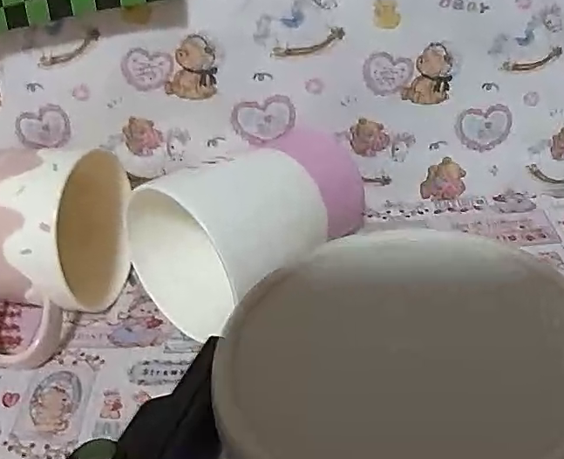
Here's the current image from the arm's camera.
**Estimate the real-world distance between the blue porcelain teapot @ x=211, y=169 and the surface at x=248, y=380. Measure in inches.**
No blue porcelain teapot in this image

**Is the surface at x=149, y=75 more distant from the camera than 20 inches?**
No

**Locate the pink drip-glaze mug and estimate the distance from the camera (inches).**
x=37, y=241, 9.0 inches

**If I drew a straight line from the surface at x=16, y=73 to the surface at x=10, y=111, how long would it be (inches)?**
0.9

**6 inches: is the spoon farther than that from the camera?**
Spoon not visible

